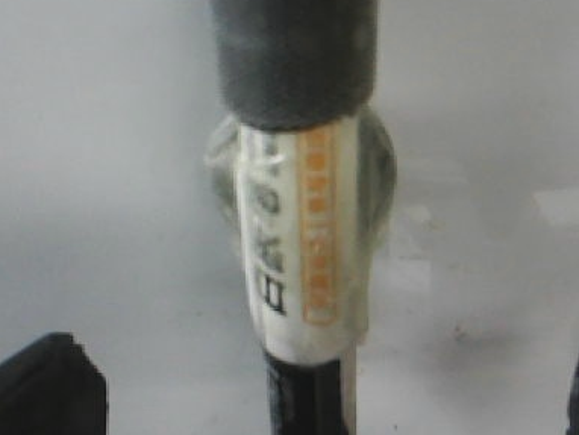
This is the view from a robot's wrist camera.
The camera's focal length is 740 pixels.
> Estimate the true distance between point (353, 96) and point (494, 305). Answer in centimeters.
Around 6.6 centimeters
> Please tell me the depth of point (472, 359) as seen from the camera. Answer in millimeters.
Around 148 millimeters
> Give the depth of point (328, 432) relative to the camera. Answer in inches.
Around 4.7 inches
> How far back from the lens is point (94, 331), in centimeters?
Around 14.3 centimeters
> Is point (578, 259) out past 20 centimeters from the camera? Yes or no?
No
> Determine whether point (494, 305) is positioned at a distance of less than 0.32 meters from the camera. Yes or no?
Yes
